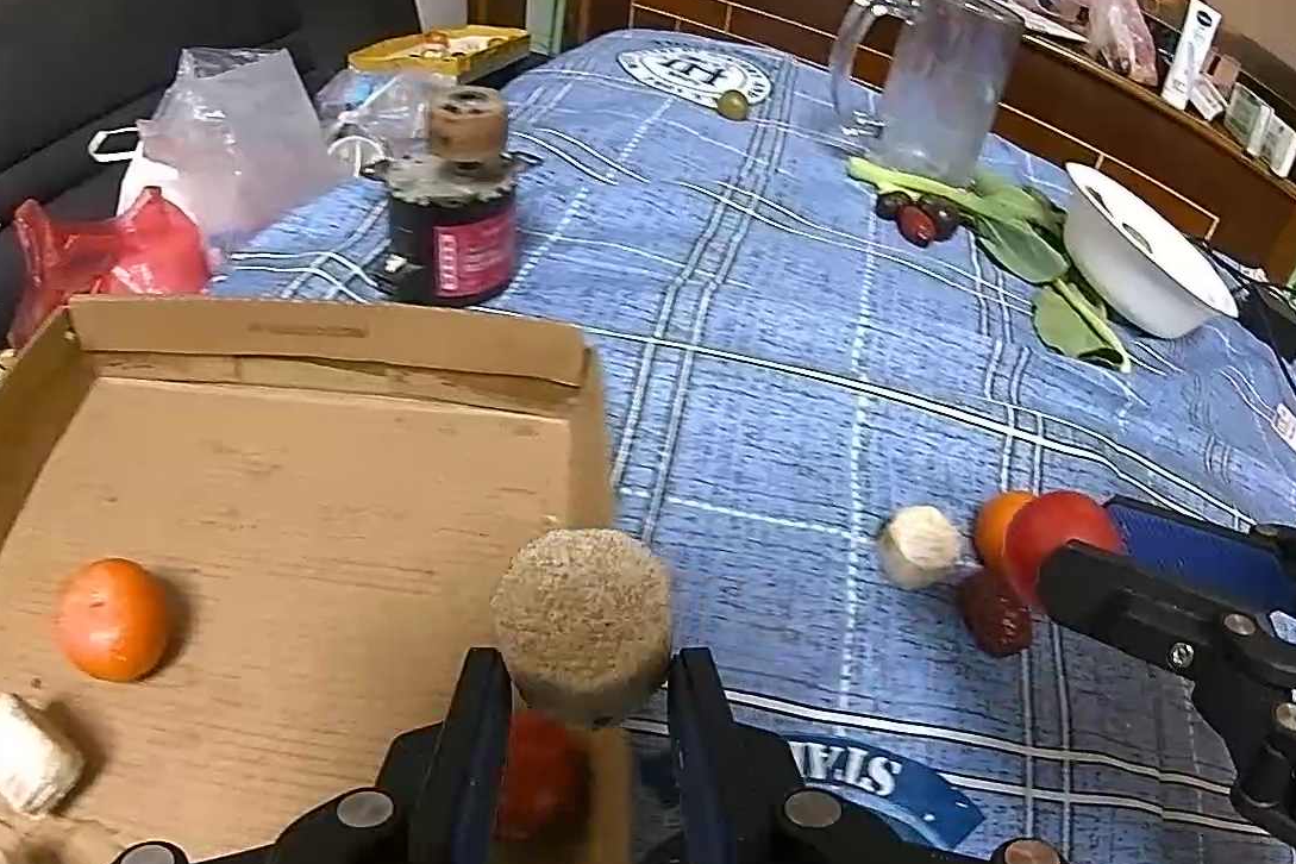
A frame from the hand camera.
Which side of the brown cake-like puck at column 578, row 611 would I tap, right or left as seen in the image, to move it closer to the orange at column 110, row 615? right
If this photo were rotated 90 degrees clockwise, would the orange at column 110, row 615 end up above or below the brown cake-like puck? above
